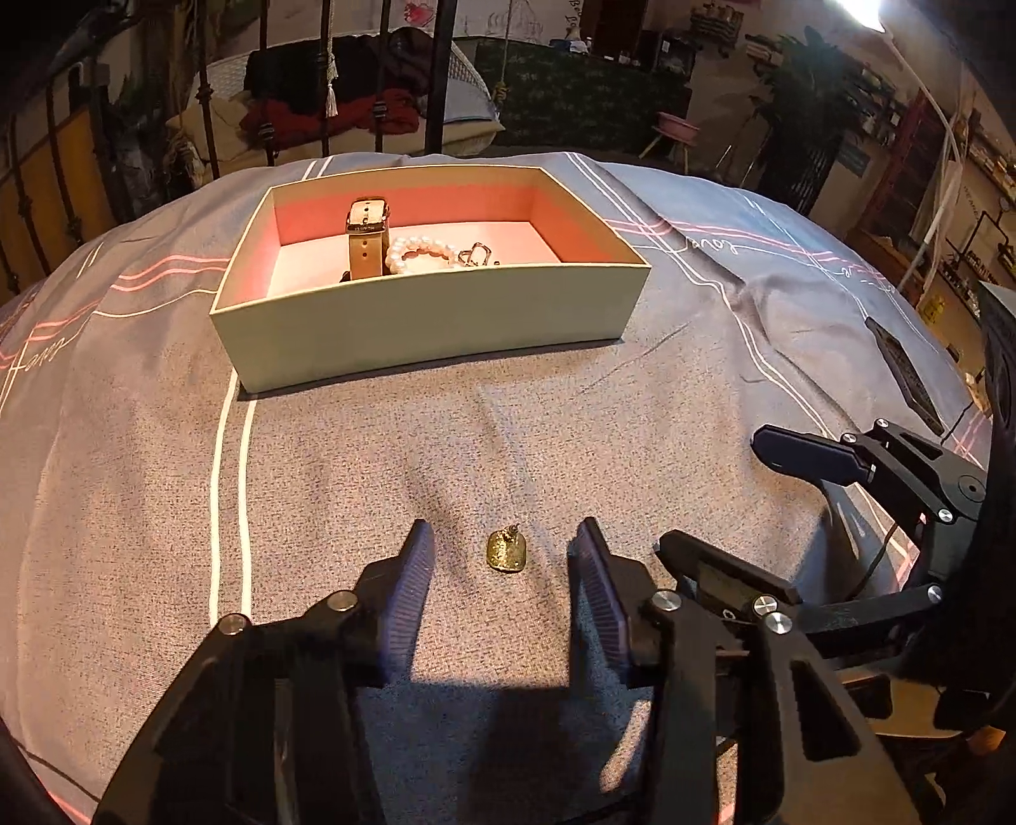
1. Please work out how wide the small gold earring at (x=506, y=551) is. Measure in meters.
about 0.013 m
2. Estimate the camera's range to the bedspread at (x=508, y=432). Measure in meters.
about 0.155 m
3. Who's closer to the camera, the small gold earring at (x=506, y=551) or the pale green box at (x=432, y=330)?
the small gold earring
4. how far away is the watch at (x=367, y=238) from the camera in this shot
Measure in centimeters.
about 15.8 cm
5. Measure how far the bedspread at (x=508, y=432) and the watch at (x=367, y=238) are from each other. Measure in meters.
about 0.111 m
